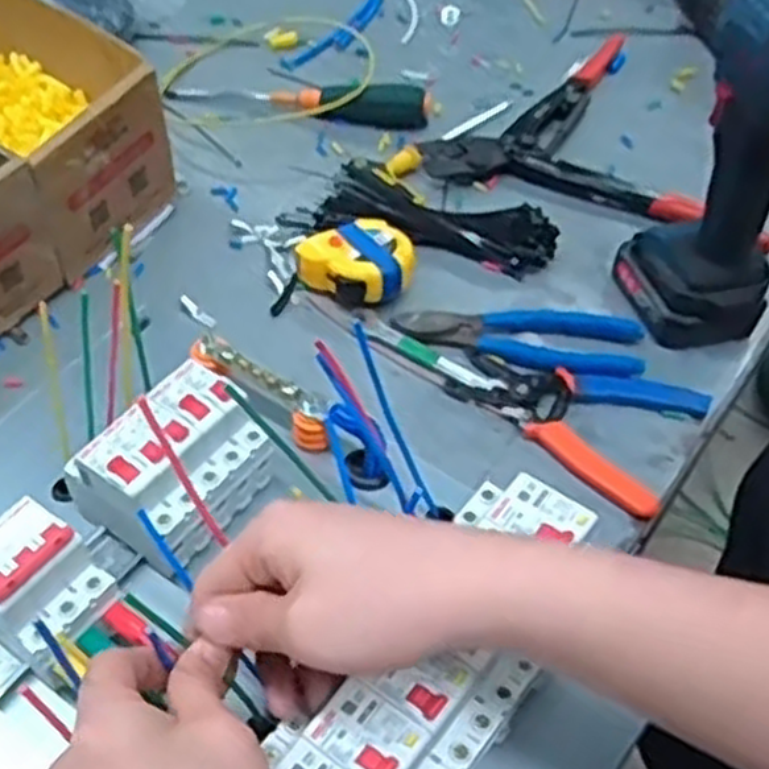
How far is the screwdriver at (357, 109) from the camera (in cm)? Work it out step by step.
Edges: (171, 99), (434, 99)
Physical size parallel to the image plane ≈ 22.8 cm
Size in the image = 434 − 171 = 263 px
Focal length ≈ 980 px
Depth = focal length × physical size / size in the image = 980 × 22.8 / 263 = 85.0 cm
